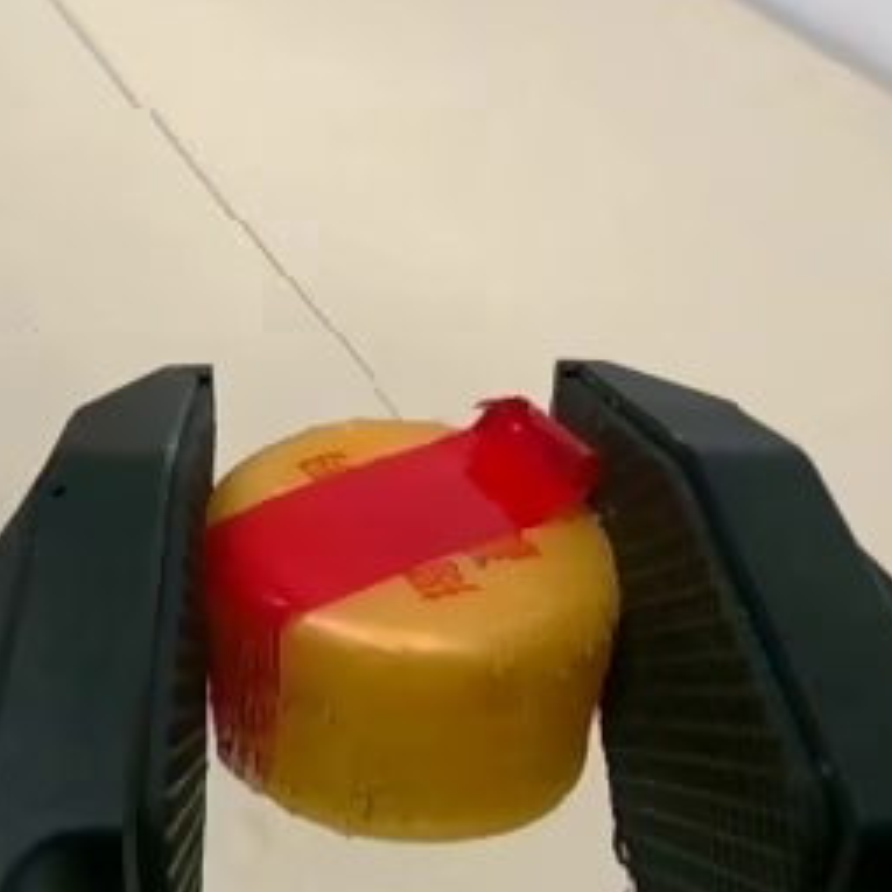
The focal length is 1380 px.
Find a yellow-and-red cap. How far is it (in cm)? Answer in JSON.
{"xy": [411, 624], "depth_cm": 7.8}
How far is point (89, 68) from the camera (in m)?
0.60
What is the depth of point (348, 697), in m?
0.08
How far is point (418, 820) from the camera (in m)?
0.08
